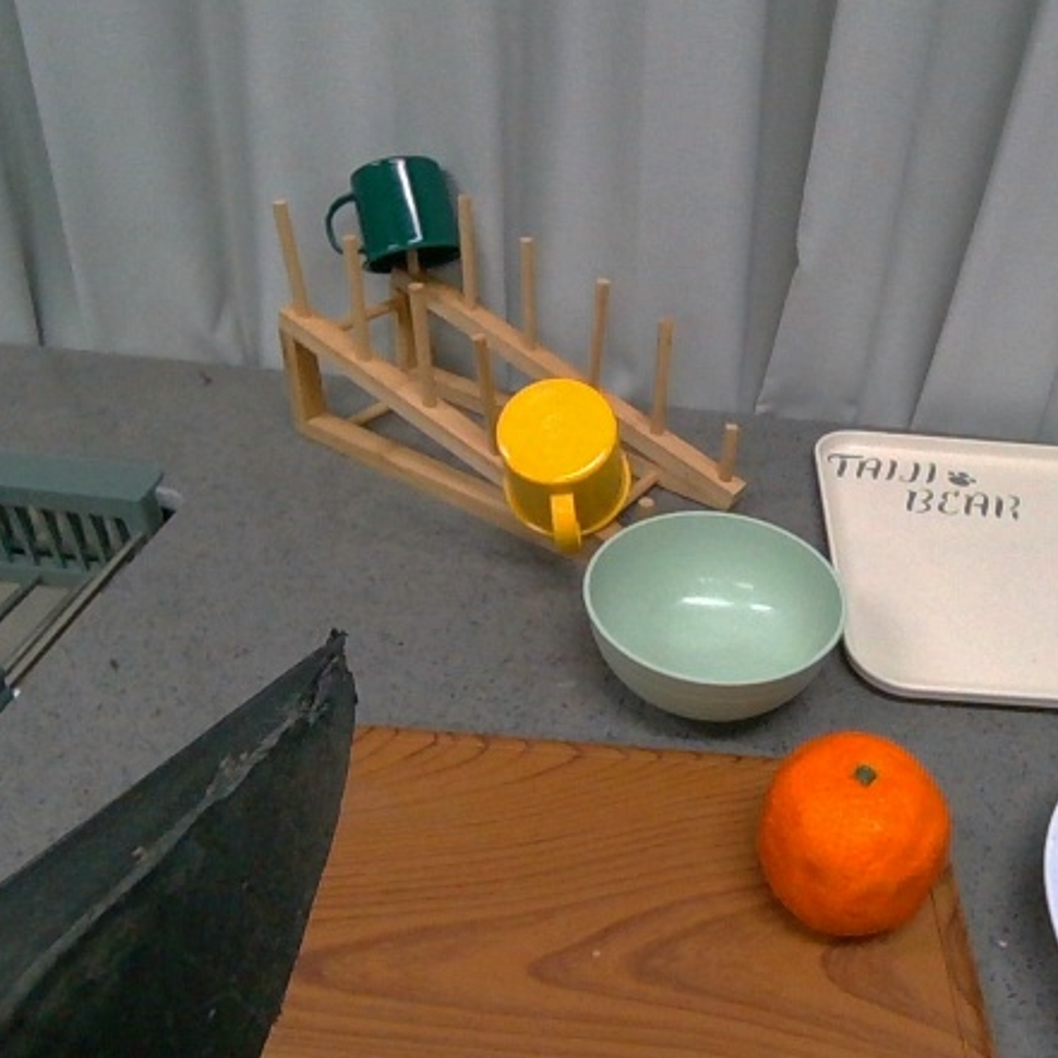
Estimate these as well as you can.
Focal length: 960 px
From the lens, the orange is about 359 millimeters away.
The real width of the orange is roughly 75 millimeters.
